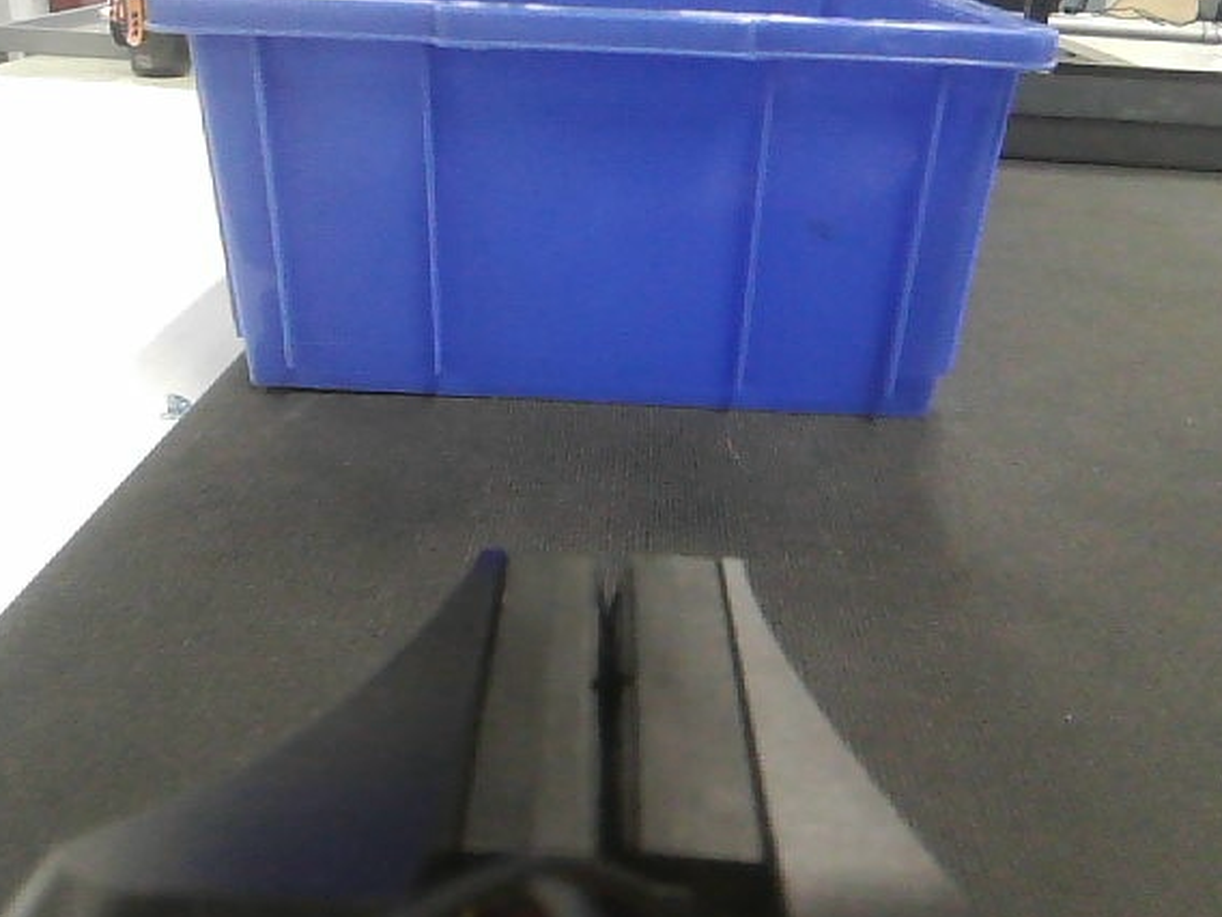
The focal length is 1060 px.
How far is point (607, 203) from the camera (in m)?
0.437
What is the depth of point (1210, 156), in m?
1.063
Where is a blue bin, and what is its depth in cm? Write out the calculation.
Pixel: (588, 212)
Endpoints: (208, 157), (988, 194)
Size in the image = √((988 − 208)² + (194 − 157)²) = 781 px
Actual size ≈ 31.9 cm
Distance from the camera = focal length × actual size ÷ size in the image = 1060 × 31.9 ÷ 781 = 43.3 cm
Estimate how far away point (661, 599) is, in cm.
10.7
